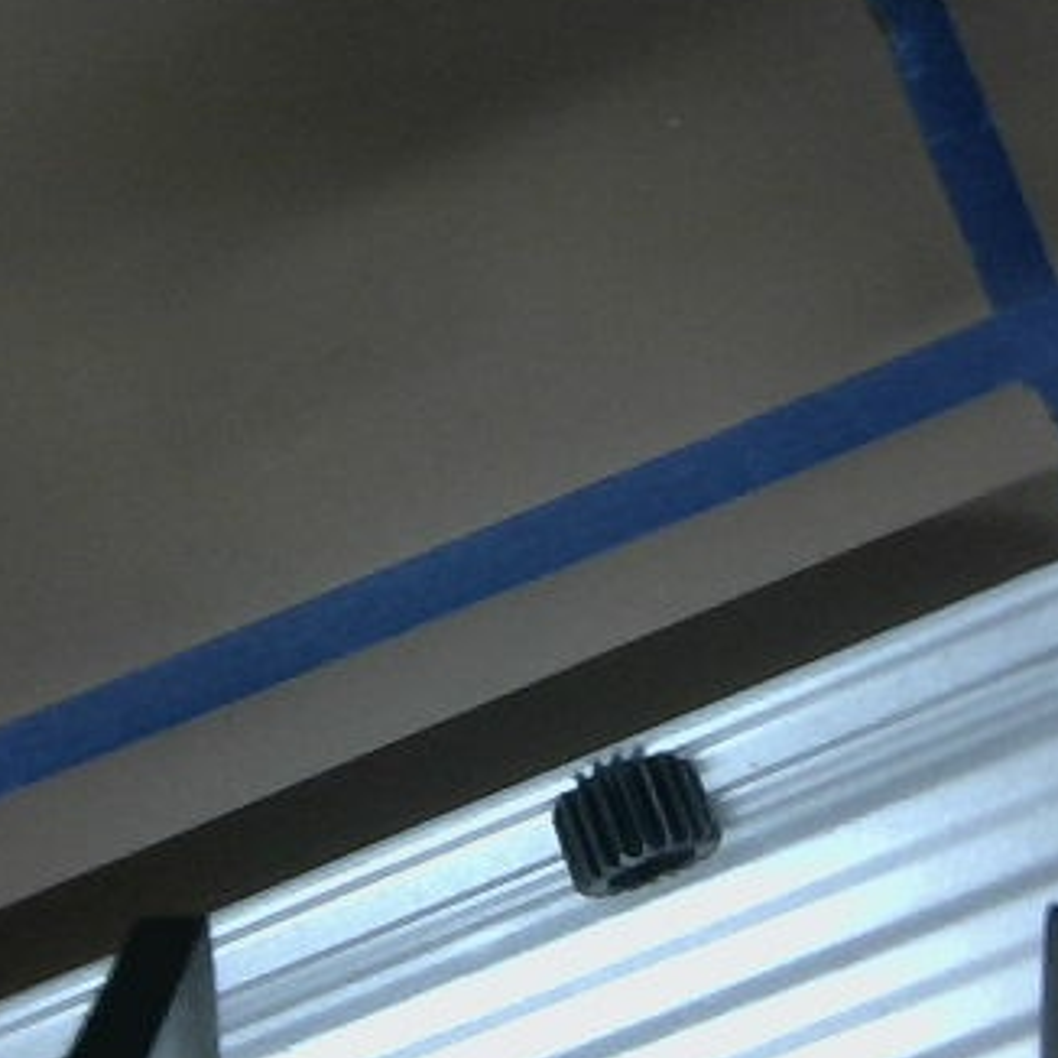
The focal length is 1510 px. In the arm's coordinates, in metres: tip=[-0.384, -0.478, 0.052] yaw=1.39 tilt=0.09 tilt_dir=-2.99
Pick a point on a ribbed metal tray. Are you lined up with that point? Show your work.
Ribbed metal tray: pixel (803, 1017)
Spot straight below the gripper: (608, 836)
Gap right in the picture ≈ 0.029 m
Gap up in the picture ≈ -0.033 m
Picture right, in the arm's axes = (cos(yaw), sin(yaw)) = (cos(1.39), sin(1.39)) = (0.180, 0.984)
Picture up, in the arm's axes = (-sin(yaw), cos(yaw)) = (-0.984, 0.180)
Move = gap right × picture right + gap up × picture up = 0.029 × (0.180, 0.984) + (-0.033) × (-0.984, 0.180) = (0.038, 0.023) m
New position = tip + move = (-0.384, -0.478) + (0.038, 0.023) = (-0.346, -0.455) m
Distance to move = √(0.038² + 0.023²) = 0.044 m
Lined up (within 0.02 m)? 0.044 ≥ 0.02, so no
